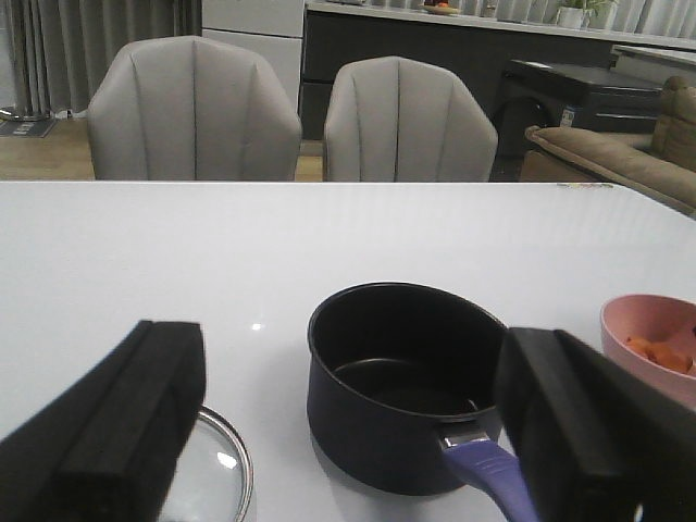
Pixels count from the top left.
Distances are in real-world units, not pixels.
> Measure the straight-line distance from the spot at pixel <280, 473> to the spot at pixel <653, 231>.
80.5cm.
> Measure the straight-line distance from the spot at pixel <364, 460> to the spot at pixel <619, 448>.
33.8cm.
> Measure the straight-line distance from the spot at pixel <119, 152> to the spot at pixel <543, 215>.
91.4cm.
